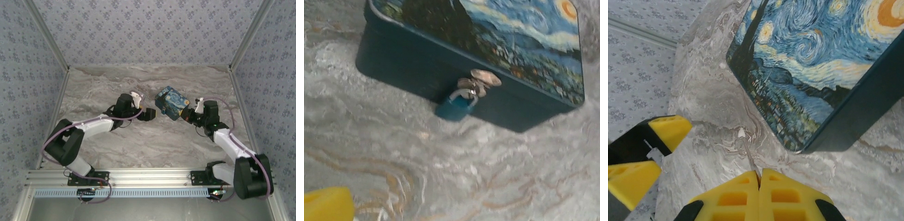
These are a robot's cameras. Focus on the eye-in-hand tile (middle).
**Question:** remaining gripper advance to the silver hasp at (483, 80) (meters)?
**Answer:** about 0.109 meters

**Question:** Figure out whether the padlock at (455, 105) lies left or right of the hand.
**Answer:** left

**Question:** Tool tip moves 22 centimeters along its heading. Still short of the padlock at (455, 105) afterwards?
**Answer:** no

